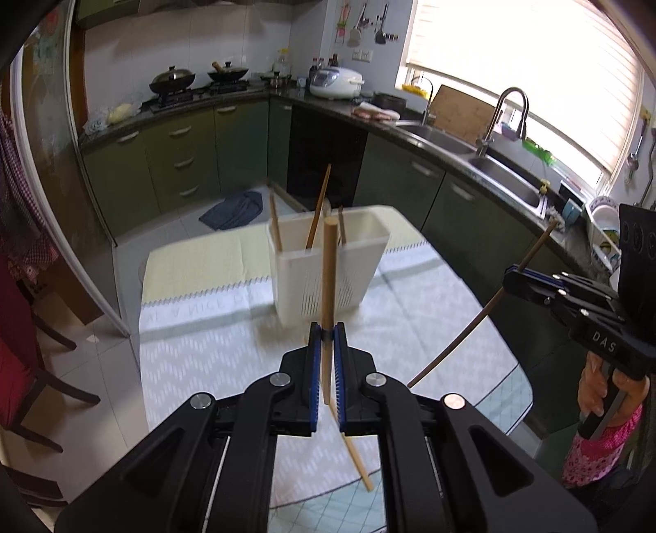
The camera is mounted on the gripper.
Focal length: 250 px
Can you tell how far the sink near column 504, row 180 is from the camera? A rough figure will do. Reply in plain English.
Somewhere near 846 mm.

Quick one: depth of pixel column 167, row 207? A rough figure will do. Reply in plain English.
Roughly 1451 mm.

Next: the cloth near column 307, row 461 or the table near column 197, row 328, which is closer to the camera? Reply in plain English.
Going with the cloth.

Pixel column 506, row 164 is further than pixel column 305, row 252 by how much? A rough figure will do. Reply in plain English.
Something like 719 mm.

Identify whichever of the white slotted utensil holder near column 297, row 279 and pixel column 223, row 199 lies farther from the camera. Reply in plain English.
Farther: pixel column 223, row 199

